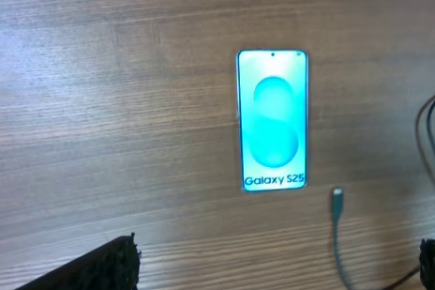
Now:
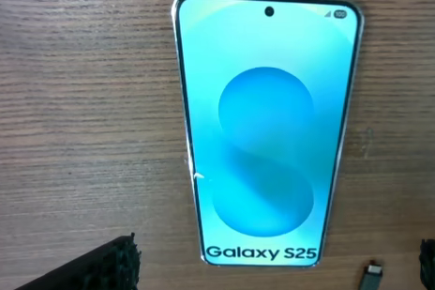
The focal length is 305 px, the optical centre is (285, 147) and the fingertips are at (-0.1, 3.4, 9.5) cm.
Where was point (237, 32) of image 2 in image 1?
[261, 63]
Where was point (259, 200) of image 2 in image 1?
[272, 143]
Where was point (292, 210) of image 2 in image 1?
[288, 149]
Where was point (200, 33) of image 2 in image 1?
[246, 64]
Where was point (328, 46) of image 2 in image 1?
[296, 67]
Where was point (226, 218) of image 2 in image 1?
[256, 156]
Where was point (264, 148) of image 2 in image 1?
[273, 114]
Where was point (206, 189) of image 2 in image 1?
[246, 138]
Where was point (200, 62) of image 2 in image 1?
[246, 76]
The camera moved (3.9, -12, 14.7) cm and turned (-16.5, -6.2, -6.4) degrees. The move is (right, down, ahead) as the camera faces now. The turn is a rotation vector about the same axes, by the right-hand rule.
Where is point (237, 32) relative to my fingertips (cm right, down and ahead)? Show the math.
Same point in image 1: (261, 63)
Lens distortion: small
Without the rotation = (261, 63) rotated by (16.5, 6.2, 6.4) degrees = (309, -43)
Disparity in y = -43 - 32 = -75 px
Pixels from centre = -43 - 147 = -190 px
Depth = (focal length * move down - pixels from centre * move ahead) / disparity = (305 * (-12) - (-190) * 14.7) / (-75) = (-3660 - (-2793)) / (-75) = -867 / (-75) = 11.6 cm
Right of the camera = (x - centre x) * depth / focal length = (237 - 285) * 11.6 / 305 = -1.8 cm
Down from the camera = (y - centre y) * depth / focal length = (32 - 147) * 11.6 / 305 = -4.4 cm
From the fingertips = (right, down, depth) - fingertips = (-1.8, -4.4, 11.6) - (-0.1, 3.4, 9.5) = (-1.7, -7.8, 2.1) cm
Is that point where the fingertips would close? no
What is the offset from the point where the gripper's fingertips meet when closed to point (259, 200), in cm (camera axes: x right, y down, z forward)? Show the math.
Same point in image 1: (272, 143)
Lens distortion: small
Without the rotation = (272, 143) rotated by (16.5, 6.2, 6.4) degrees = (311, 53)
Disparity in y = 53 - 200 = -147 px
Pixels from centre = 53 - 147 = -94 px
Depth = (focal length * move down - pixels from centre * move ahead) / disparity = (305 * (-12) - (-94) * 14.7) / (-147) = (-3660 - (-1381.8)) / (-147) = -2278.2 / (-147) = 15.5 cm
Right of the camera = (x - centre x) * depth / focal length = (259 - 285) * 15.5 / 305 = -1.3 cm
Down from the camera = (y - centre y) * depth / focal length = (200 - 147) * 15.5 / 305 = 2.7 cm
From the fingertips = (right, down, depth) - fingertips = (-1.3, 2.7, 15.5) - (-0.1, 3.4, 9.5) = (-1.2, -0.7, 6.0) cm
Is that point where the fingertips would close? no
